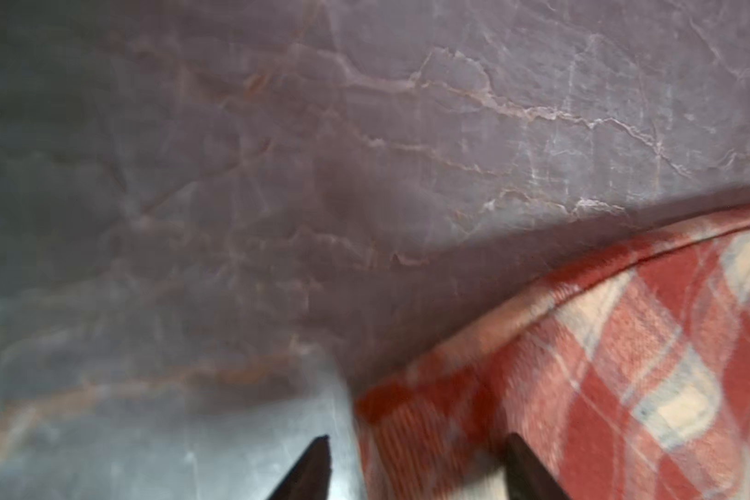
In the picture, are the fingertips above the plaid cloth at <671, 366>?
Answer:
No.
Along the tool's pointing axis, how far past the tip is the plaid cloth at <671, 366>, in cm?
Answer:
4.8 centimetres more.
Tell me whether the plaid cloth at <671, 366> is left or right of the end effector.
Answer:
I'd say right.
